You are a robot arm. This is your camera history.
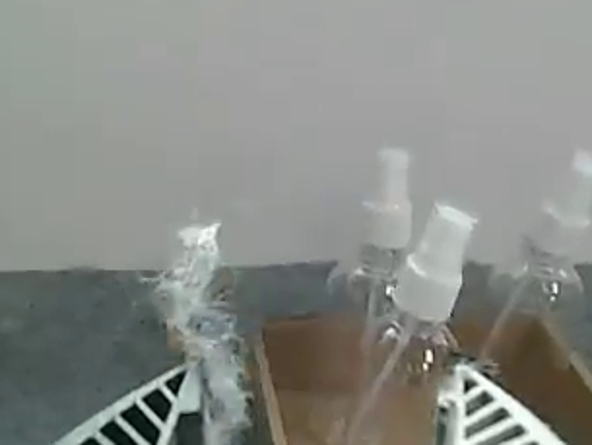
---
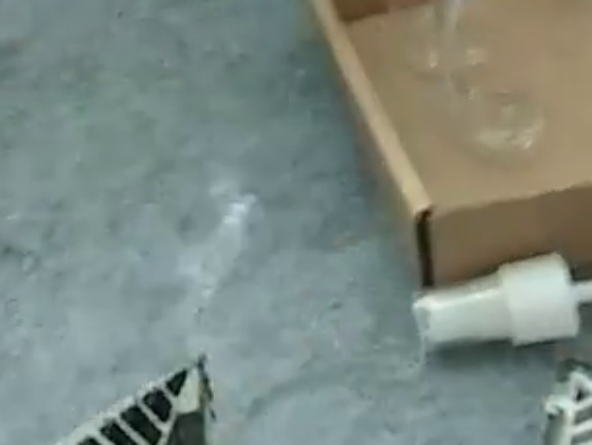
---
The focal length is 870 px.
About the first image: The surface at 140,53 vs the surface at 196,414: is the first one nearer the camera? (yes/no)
No
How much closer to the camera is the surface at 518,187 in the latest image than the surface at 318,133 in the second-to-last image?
22.9 cm
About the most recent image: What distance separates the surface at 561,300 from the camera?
About 23.5 cm
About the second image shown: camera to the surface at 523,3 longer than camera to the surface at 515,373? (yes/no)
Yes
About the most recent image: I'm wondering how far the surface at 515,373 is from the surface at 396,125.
About 10.5 cm
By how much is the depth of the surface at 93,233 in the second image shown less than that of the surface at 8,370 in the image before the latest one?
14.0 cm
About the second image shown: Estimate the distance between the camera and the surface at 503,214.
About 23.5 cm
